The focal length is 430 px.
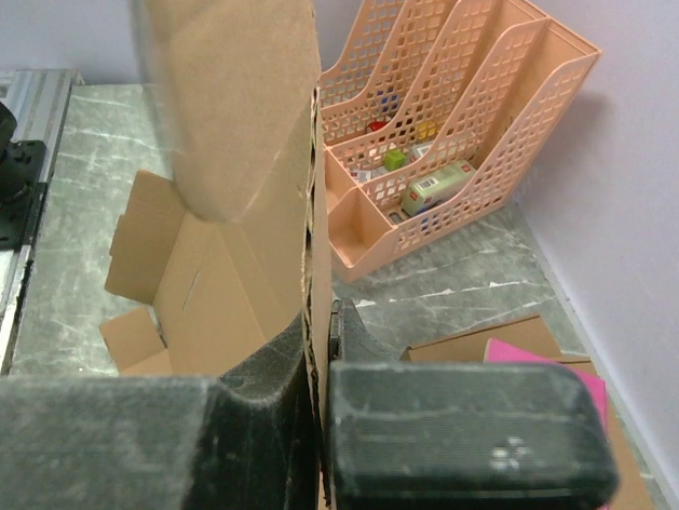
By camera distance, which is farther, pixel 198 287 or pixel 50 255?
pixel 50 255

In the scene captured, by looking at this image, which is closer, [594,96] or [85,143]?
[594,96]

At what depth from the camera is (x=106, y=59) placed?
0.770 metres

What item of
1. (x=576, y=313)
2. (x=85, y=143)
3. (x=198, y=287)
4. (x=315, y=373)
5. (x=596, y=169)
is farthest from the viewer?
(x=85, y=143)

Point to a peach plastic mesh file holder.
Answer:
(471, 159)

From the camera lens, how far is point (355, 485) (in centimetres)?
2.9

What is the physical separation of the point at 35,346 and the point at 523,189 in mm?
728

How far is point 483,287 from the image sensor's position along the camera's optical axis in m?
0.608

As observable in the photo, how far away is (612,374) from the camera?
561mm

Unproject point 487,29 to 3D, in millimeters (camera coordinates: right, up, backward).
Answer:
(208, 316, -586)

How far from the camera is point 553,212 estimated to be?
0.646m

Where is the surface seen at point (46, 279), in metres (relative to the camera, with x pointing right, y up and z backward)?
(-0.373, -0.031, -0.544)

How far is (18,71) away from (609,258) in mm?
1004

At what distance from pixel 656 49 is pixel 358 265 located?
0.416 metres

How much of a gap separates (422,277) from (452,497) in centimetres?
59.0

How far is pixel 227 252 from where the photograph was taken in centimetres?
35.9

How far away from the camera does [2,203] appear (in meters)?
0.583

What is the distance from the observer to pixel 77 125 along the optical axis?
2.300ft
